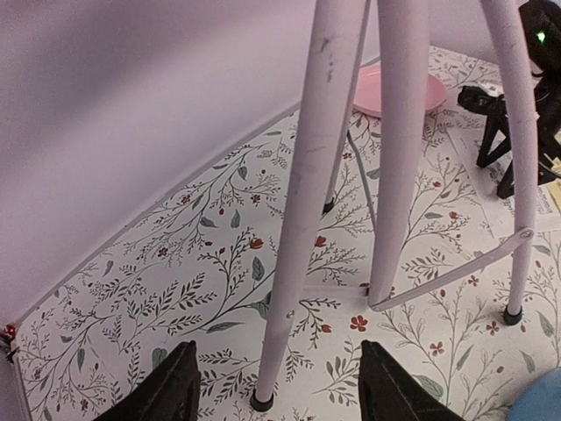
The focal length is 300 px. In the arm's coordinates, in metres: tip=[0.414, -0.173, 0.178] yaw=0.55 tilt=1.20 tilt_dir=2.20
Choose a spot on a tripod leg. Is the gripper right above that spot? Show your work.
Tripod leg: at (339, 19)
Where the gripper would land: (320, 401)
Error right in the image ≈ 0.033 m
Error up in the image ≈ 0.051 m
Image right, in the arm's axes = (cos(yaw), sin(yaw)) = (cos(0.55), sin(0.55)) = (0.853, 0.523)
Image up, in the arm's axes = (-sin(yaw), cos(yaw)) = (-0.523, 0.853)
Move = error right * image right + error up * image up = 0.033 * (0.853, 0.523) + 0.051 * (-0.523, 0.853) = (0.001, 0.061) m
Goal = tip + move = (0.414, -0.173) + (0.001, 0.061) = (0.415, -0.112) m
Distance to move = sqrt(0.001^2 + 0.061^2) = 0.061 m
Lined up (within 0.02 m)? 0.061 >= 0.02, so no
